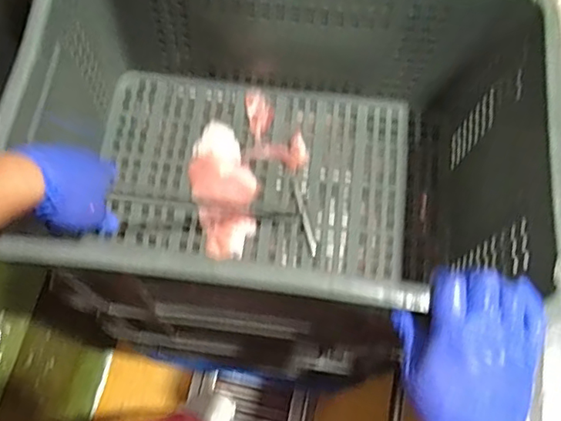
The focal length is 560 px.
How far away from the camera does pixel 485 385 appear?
17.14 inches

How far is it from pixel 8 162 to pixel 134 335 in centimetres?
56.5

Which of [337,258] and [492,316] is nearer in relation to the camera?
[492,316]

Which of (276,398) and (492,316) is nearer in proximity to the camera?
(492,316)

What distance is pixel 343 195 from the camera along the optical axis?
0.757m

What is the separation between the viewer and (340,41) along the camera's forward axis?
66.8cm

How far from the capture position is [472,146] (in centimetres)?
70.8

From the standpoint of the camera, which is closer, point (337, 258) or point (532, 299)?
point (532, 299)

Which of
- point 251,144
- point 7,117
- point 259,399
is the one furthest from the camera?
point 259,399

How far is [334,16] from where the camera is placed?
0.632 m

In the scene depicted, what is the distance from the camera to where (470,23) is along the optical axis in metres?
0.624

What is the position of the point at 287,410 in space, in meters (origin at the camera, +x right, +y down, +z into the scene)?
(0.014, 0.480, 1.351)

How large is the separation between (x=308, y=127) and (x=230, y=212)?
17.3 centimetres

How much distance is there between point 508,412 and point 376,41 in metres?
0.426

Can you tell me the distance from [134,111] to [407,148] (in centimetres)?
38.4

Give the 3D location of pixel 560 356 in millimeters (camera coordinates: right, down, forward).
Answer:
(302, 158, 631)

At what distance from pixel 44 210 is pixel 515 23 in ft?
1.642

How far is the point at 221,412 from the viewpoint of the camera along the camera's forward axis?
132.8 centimetres

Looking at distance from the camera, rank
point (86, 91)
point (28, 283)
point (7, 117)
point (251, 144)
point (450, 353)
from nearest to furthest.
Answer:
point (450, 353) < point (7, 117) < point (86, 91) < point (251, 144) < point (28, 283)

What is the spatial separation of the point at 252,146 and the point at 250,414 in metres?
0.806

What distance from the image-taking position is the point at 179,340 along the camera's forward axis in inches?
35.09

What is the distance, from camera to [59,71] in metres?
0.575

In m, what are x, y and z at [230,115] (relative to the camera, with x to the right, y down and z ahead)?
(-0.072, -0.134, 0.784)
